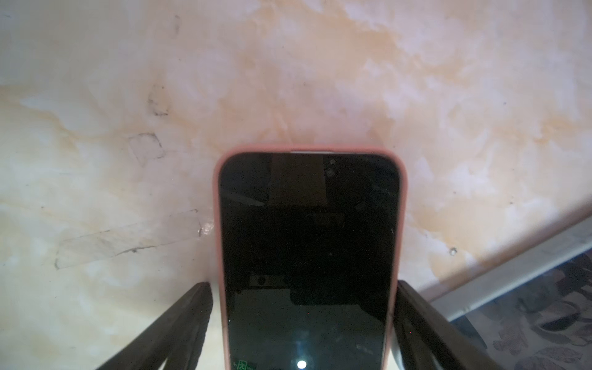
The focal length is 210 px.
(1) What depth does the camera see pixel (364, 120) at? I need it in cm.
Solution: 8.5
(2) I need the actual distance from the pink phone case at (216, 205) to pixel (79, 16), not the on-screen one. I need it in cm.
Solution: 8.3
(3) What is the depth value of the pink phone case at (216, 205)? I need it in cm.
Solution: 8.2
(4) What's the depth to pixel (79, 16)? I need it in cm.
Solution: 7.6
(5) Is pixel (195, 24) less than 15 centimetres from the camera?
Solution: yes
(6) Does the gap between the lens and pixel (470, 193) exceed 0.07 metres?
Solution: yes
